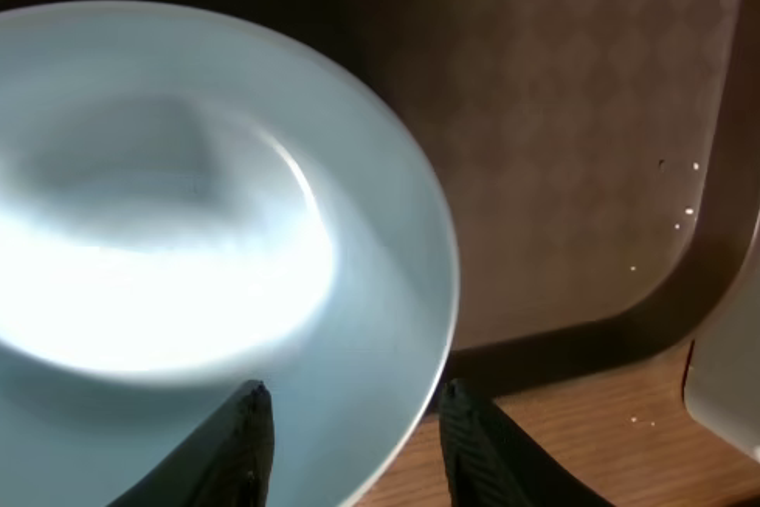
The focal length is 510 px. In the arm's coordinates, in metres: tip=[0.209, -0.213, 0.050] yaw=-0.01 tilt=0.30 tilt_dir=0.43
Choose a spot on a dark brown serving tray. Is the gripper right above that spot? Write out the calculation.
Dark brown serving tray: at (583, 72)
Where the gripper would land: (302, 301)
Offset right in the picture ≈ 0.087 m
Offset up in the picture ≈ 0.060 m
Picture right, in the arm's axes = (cos(yaw), sin(yaw)) = (cos(-0.01), sin(-0.01)) = (1.000, -0.010)
Picture up, in the arm's axes = (-sin(yaw), cos(yaw)) = (0.010, 1.000)
Move = offset right · picture right + offset up · picture up = 0.087 · (1.000, -0.010) + 0.060 · (0.010, 1.000) = (0.088, 0.059) m
Goal = tip + move = (0.209, -0.213) + (0.088, 0.059) = (0.297, -0.154) m
Distance to move = √(0.088² + 0.059²) = 0.106 m
Lined up (within 0.02 m)? 0.106 ≥ 0.02, so no
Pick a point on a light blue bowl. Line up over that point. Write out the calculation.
Light blue bowl: at (25, 406)
Where the gripper would land: (302, 301)
Offset right in the picture ≈ -0.069 m
Offset up in the picture ≈ -0.018 m
Picture right, in the arm's axes = (cos(yaw), sin(yaw)) = (cos(-0.01), sin(-0.01)) = (1.000, -0.010)
Picture up, in the arm's axes = (-sin(yaw), cos(yaw)) = (0.010, 1.000)
Move = offset right · picture right + offset up · picture up = -0.069 · (1.000, -0.010) + (-0.018) · (0.010, 1.000) = (-0.069, -0.017) m
Goal = tip + move = (0.209, -0.213) + (-0.069, -0.017) = (0.140, -0.230) m
Distance to move = √((-0.069)² + (-0.017)²) = 0.071 m
Lined up already (within 0.02 m)? 0.071 ≥ 0.02, so no
